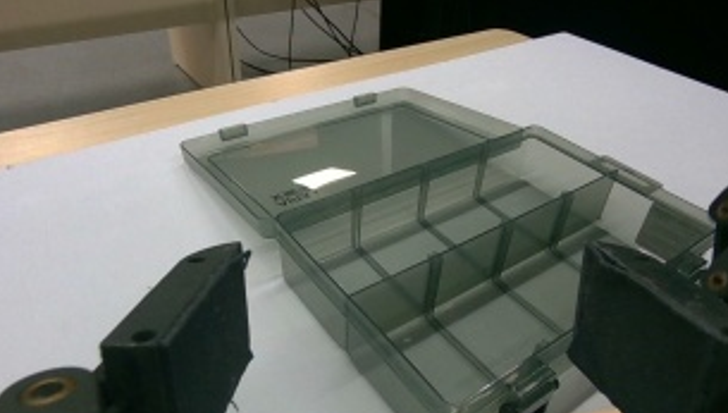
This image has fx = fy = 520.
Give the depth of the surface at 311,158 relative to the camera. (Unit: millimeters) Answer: ~374 millimeters
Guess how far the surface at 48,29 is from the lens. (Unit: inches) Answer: ~54.9 inches
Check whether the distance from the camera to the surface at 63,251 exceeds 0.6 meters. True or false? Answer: False
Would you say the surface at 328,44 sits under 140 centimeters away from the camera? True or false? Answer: False
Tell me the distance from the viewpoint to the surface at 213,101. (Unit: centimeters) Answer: ~48.8 centimeters
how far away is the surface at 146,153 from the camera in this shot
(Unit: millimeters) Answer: ~368 millimeters
